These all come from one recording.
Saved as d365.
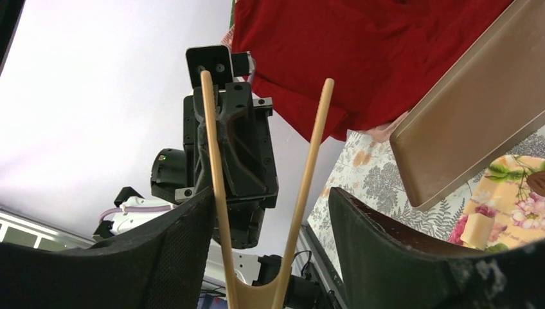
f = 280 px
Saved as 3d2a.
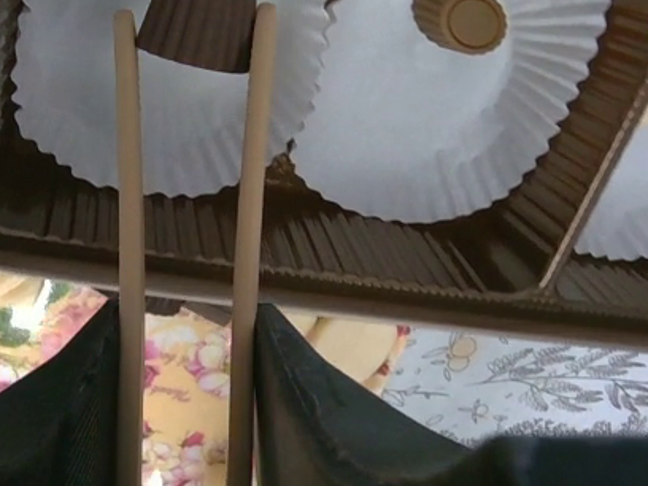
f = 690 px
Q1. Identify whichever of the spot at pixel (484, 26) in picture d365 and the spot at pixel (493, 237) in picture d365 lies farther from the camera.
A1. The spot at pixel (484, 26) in picture d365.

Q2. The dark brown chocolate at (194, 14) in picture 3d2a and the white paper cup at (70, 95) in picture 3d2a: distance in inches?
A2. ~2.1 inches.

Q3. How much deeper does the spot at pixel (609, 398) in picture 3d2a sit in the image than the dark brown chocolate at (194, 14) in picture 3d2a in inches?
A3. ~7.0 inches.

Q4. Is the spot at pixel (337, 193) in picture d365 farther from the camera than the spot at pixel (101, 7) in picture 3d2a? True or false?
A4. False.

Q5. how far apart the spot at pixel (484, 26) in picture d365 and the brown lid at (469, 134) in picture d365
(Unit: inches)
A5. ~7.7 inches.

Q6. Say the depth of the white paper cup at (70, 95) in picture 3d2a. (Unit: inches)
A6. ~6.8 inches.

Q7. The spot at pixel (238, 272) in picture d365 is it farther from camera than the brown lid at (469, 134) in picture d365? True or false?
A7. True.

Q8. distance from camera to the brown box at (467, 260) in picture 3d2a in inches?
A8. ~8.4 inches.

